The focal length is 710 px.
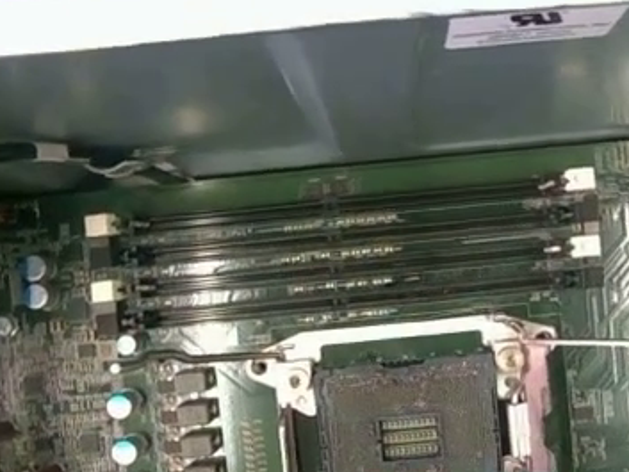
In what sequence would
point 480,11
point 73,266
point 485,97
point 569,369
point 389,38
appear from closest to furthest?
point 480,11 < point 389,38 < point 485,97 < point 569,369 < point 73,266

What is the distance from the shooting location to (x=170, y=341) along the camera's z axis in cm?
24.1

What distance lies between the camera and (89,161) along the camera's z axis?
215mm

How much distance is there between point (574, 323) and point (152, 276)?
5.54 inches

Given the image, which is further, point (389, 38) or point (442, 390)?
point (442, 390)

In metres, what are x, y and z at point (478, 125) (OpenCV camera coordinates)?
(0.047, -0.032, 0.202)

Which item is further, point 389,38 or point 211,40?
point 389,38

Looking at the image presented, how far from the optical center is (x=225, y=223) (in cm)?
24.0

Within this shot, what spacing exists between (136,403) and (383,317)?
8.6cm

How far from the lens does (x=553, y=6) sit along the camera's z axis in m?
0.085

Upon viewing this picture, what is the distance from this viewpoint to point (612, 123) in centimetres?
21.2

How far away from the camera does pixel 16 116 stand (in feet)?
0.553

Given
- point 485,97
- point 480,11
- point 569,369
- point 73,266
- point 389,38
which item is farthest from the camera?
point 73,266

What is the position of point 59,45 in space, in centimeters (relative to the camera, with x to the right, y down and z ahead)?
(-3.0, -2.2, 9.0)

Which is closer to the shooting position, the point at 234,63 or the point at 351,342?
the point at 234,63

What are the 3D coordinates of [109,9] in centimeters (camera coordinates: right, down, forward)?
(-2.4, -2.6, 9.0)

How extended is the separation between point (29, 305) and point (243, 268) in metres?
0.069

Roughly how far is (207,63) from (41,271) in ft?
0.429

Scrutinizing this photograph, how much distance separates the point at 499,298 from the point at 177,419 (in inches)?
4.47

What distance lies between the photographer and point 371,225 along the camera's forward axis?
23.4 centimetres

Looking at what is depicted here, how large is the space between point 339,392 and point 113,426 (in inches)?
3.04

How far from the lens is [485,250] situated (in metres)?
0.227

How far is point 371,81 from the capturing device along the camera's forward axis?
5.93 inches
